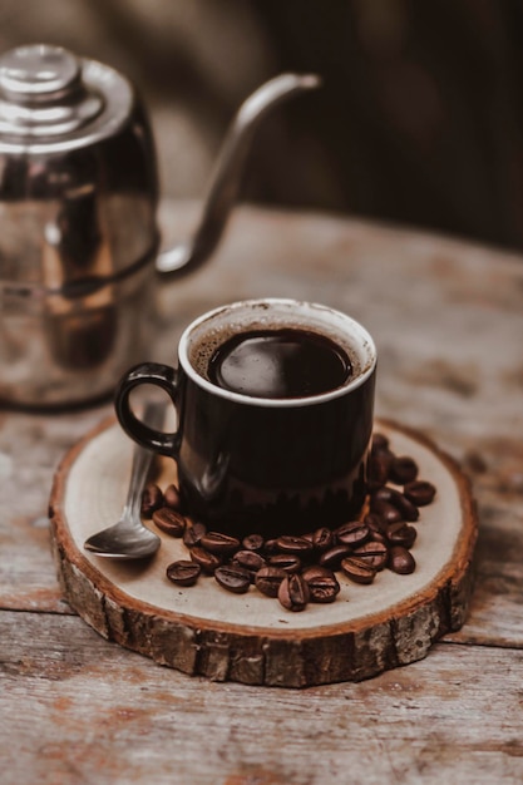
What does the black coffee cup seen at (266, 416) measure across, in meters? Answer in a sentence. The width across the black coffee cup seen at (266, 416) works out to 0.076 meters.
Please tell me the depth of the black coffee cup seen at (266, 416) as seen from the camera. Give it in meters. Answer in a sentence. From the lens, the black coffee cup seen at (266, 416) is about 0.463 meters away.
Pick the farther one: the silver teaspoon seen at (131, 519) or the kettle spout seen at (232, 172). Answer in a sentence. Comparing the silver teaspoon seen at (131, 519) with the kettle spout seen at (232, 172), the object at greater depth is the kettle spout.
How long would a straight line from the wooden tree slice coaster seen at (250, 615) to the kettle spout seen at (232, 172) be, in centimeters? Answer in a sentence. Measured in 3D, the distance from the wooden tree slice coaster seen at (250, 615) to the kettle spout seen at (232, 172) is 23.7 centimeters.
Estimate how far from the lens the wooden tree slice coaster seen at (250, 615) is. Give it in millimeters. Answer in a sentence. Along the camera's viewing axis, the wooden tree slice coaster seen at (250, 615) is 461 millimeters out.
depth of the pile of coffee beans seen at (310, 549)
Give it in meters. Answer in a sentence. The distance from the camera to the pile of coffee beans seen at (310, 549) is 0.479 meters.
